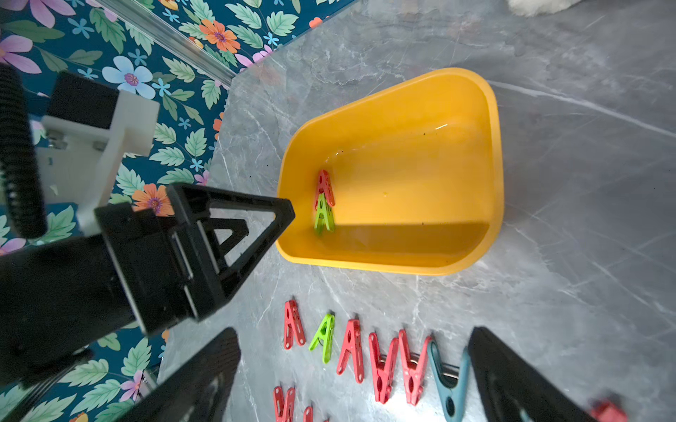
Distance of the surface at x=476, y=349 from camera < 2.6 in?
no
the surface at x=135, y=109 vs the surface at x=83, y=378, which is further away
surface at x=83, y=378
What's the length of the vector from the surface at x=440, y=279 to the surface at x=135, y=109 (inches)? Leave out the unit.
10.2
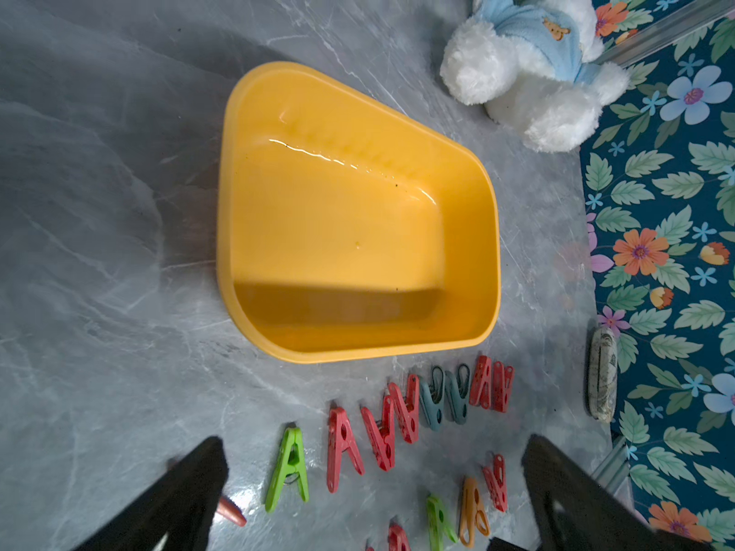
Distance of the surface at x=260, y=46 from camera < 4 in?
no
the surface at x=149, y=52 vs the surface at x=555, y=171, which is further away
surface at x=555, y=171
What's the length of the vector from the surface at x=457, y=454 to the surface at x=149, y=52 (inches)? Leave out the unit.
16.3
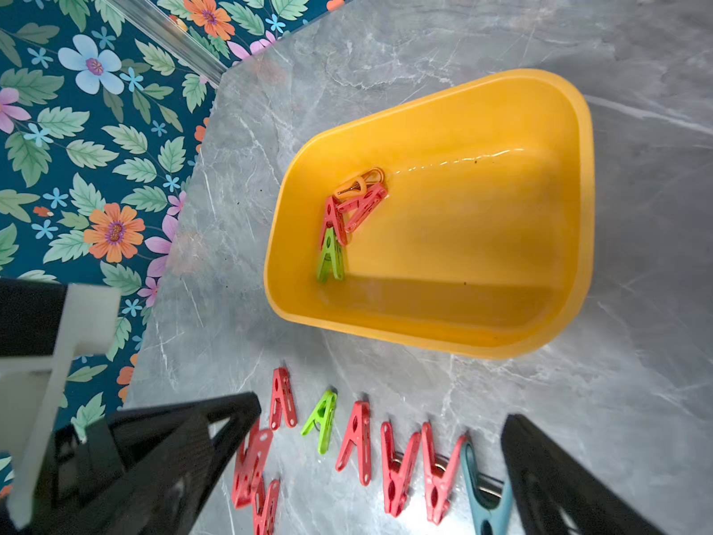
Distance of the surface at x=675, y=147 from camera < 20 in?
yes
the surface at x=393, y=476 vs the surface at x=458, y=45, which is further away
surface at x=458, y=45
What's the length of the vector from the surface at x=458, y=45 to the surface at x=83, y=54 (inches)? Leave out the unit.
24.7
